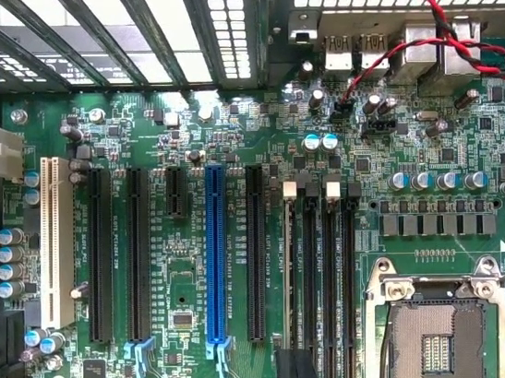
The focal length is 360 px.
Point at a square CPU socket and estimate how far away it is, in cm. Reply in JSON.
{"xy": [438, 347], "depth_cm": 19.2}
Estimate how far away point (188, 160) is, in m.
0.194
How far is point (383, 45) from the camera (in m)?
0.179
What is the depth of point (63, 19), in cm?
13.1
